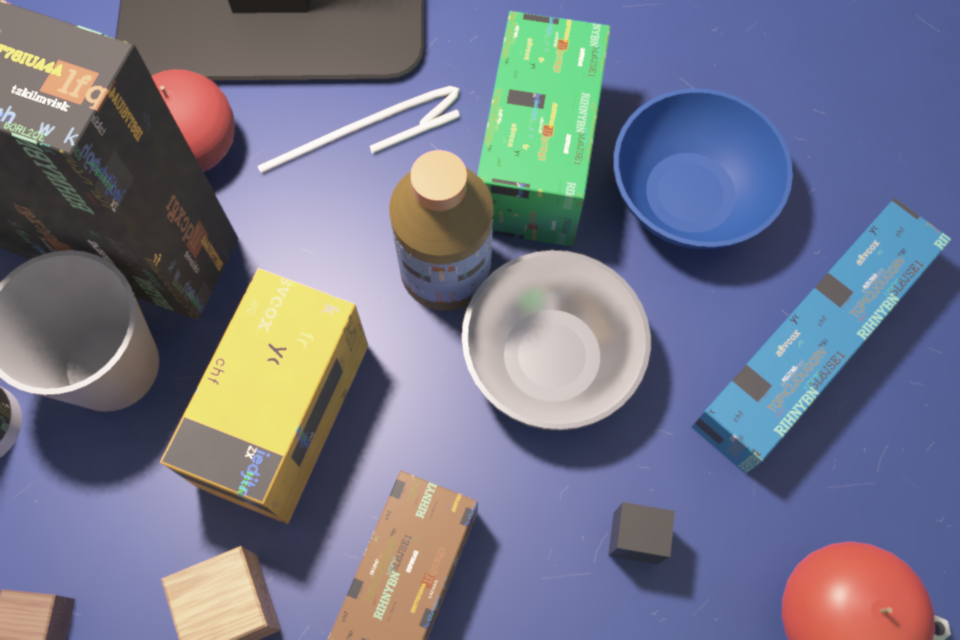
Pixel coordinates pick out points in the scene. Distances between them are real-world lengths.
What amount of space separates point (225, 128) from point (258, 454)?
0.753 feet

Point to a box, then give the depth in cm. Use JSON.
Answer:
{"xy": [820, 336], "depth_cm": 59.2}

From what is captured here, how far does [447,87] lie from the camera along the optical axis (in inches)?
27.22

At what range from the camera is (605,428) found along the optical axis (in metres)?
0.613

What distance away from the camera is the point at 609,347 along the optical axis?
623 millimetres

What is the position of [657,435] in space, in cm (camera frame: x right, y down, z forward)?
(11.1, 7.2, 61.2)

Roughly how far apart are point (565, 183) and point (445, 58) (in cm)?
17.3

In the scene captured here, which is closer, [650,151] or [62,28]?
[62,28]

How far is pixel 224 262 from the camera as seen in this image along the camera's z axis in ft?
2.118

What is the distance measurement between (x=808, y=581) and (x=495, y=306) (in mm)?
242

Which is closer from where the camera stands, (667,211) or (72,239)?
(72,239)

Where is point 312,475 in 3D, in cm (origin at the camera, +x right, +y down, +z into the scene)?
(-10.3, 9.5, 60.2)

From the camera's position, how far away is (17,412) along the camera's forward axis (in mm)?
609

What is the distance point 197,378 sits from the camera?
2.044ft

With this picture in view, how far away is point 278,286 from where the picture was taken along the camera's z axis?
564mm

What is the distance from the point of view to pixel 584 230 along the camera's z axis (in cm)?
66.0

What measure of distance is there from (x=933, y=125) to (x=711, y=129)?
162 millimetres

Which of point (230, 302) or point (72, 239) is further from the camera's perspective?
point (230, 302)
